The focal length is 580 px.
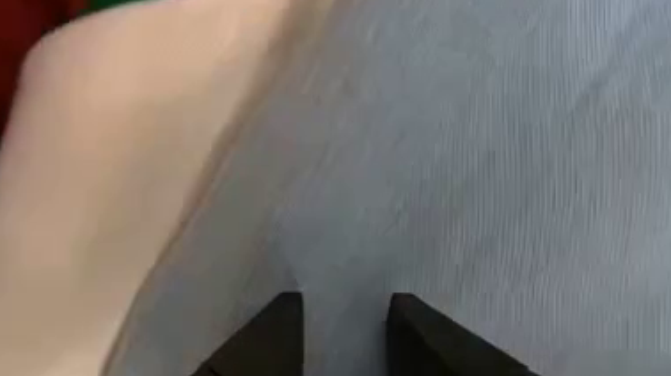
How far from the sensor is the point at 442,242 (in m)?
0.12

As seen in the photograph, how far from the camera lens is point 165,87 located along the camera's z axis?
5.09 inches

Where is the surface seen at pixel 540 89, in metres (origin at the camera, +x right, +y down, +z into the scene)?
(0.042, -0.020, 0.125)

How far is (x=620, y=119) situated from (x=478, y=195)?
3.4 centimetres

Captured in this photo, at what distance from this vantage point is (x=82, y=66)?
129 millimetres

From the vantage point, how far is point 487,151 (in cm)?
12.3

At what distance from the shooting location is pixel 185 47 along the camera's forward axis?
0.13 metres

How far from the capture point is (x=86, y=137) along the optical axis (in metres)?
0.13

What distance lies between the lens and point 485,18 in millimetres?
125

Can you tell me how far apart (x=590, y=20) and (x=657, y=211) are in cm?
4.3

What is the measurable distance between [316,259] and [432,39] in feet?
0.17

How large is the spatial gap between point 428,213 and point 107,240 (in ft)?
0.23

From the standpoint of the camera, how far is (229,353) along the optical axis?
76mm

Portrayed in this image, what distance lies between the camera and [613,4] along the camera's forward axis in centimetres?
12.8

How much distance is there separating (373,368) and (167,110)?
72mm

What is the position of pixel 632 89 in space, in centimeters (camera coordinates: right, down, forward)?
(6.2, -2.0, 12.8)

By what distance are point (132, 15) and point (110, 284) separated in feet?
0.20

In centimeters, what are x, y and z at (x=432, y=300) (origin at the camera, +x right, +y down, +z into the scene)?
(1.9, 2.3, 12.0)
